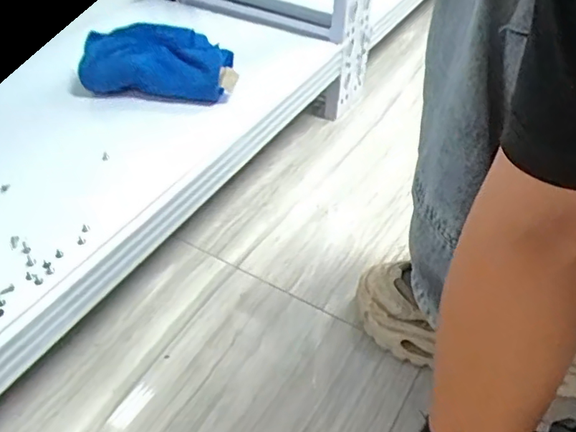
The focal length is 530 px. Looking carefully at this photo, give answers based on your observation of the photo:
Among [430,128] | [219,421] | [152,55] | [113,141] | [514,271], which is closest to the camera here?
[514,271]

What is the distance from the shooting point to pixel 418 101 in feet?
3.150

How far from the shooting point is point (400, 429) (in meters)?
0.531

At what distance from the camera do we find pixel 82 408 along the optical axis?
0.542 meters

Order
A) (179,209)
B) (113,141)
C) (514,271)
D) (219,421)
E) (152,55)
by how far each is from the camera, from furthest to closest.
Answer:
1. (113,141)
2. (152,55)
3. (179,209)
4. (219,421)
5. (514,271)

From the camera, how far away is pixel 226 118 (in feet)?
2.433

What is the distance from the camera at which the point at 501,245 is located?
0.290 metres

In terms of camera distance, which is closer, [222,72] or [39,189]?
[222,72]

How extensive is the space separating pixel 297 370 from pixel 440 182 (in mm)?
277

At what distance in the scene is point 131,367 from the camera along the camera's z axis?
0.579 metres

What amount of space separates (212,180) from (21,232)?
1.409 ft

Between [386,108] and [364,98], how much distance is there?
0.163ft

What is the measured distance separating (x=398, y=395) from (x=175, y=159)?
0.454m

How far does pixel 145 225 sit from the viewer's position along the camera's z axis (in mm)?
544

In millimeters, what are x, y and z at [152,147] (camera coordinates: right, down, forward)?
(-192, -97, 750)

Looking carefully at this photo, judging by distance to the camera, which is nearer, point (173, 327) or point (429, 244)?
point (429, 244)

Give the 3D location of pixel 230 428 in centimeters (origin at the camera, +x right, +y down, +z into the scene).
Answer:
(-5.8, 21.3, 53.1)

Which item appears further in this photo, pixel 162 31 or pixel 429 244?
pixel 162 31

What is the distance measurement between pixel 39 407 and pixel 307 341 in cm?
28.8

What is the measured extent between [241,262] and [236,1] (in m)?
0.594

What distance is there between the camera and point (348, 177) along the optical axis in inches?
32.00

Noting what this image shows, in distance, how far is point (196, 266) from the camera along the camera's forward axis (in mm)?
683

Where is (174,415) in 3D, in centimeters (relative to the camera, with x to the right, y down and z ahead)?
(-11.5, 20.3, 53.8)
